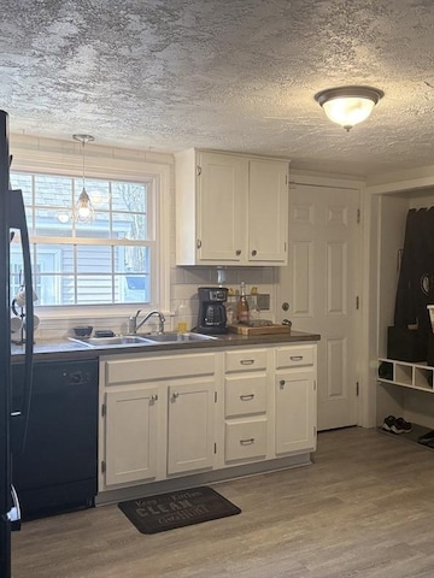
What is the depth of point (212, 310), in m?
4.16
